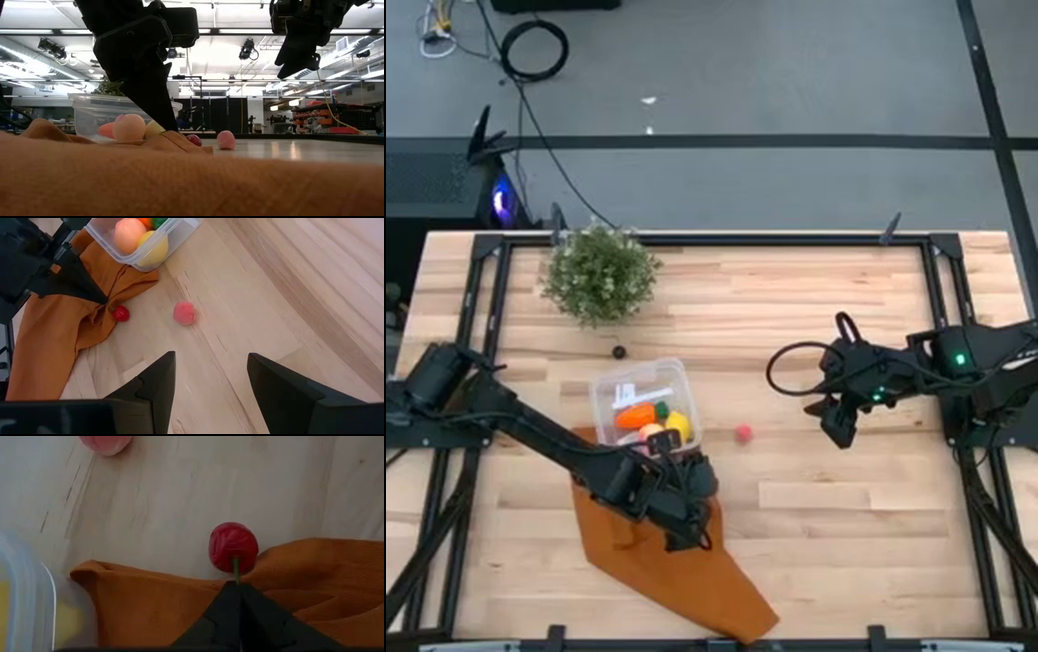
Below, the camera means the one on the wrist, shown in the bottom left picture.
**Tell me the distance from the viewpoint to the small red cherry near x=234, y=546.
[a] 1.2 cm
[b] 12.2 cm
[c] 2.6 cm
[d] 5.6 cm**
[b]

**Quick check: width of the small red cherry near x=234, y=546?**
2.5 cm

**How far is the rust-orange cloth near x=342, y=599 from me, looking through this camera?
[a] 20.0 cm
[b] 33.4 cm
[c] 12.0 cm**
[c]

**The small red cherry near x=234, y=546 from the rust-orange cloth near x=342, y=599, distance?
[a] 5.6 cm
[b] 9.3 cm**
[a]

